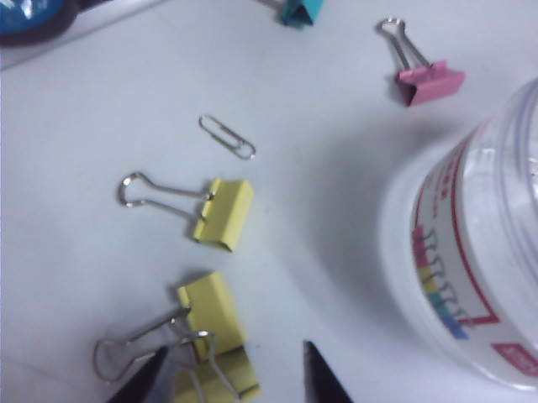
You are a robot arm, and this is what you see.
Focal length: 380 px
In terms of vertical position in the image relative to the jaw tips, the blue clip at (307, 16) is further up.
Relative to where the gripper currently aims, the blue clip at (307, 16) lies 0.022 m to the right and 0.069 m up.
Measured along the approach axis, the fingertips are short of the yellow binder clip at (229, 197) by 0.061 m.
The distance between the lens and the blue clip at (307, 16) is 0.179 m.
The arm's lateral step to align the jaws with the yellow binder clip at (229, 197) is 0.009 m to the left.
